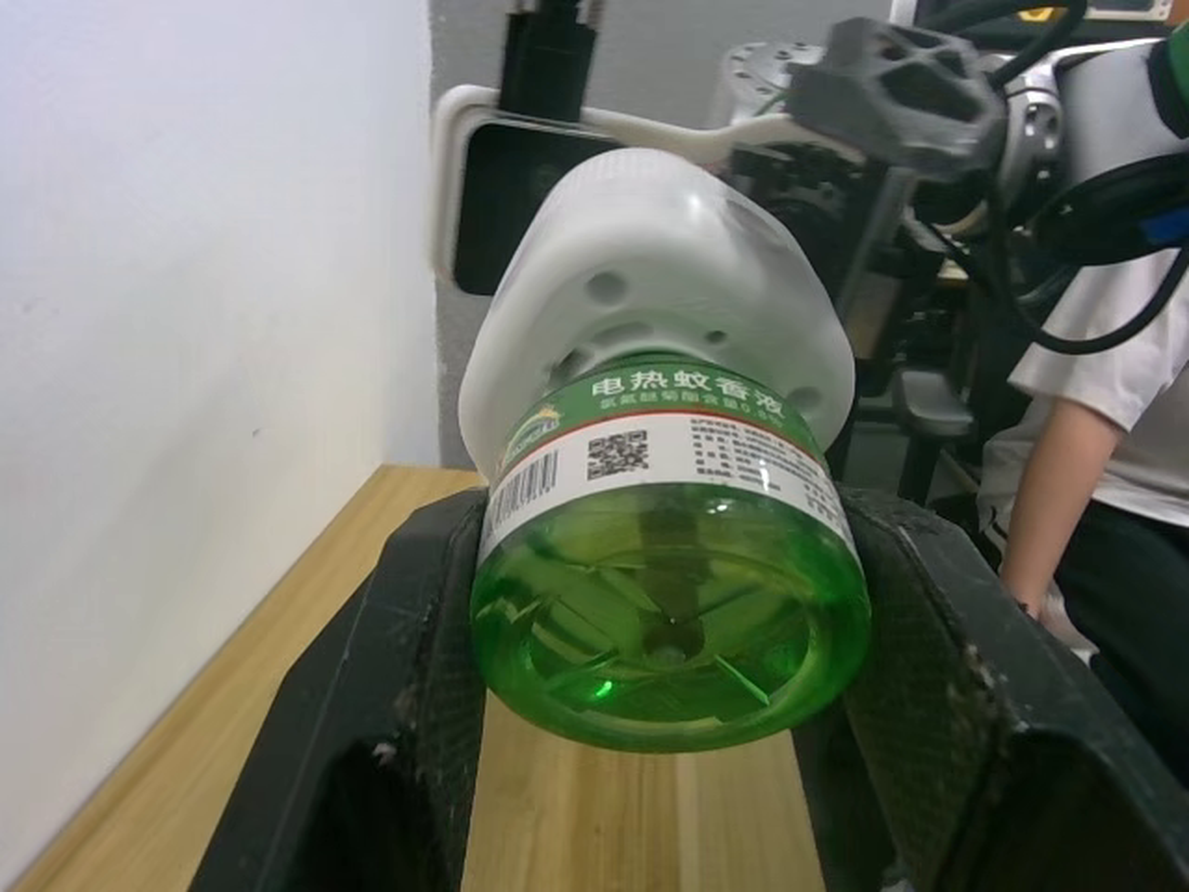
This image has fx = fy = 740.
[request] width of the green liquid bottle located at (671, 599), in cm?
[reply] 3.7 cm.
